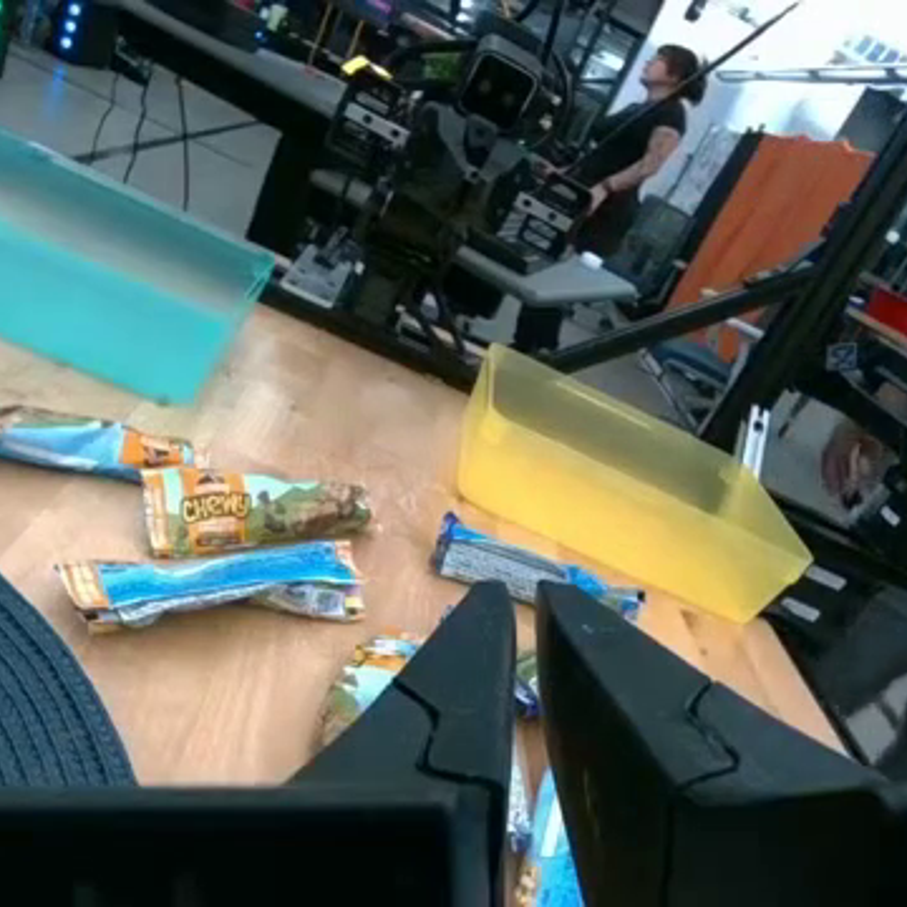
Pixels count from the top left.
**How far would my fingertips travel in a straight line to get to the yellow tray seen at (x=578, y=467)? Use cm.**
43.7 cm

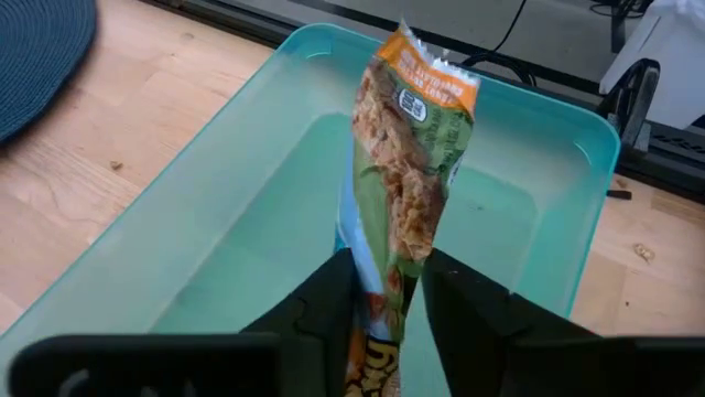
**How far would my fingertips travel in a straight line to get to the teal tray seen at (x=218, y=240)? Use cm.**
15.0 cm

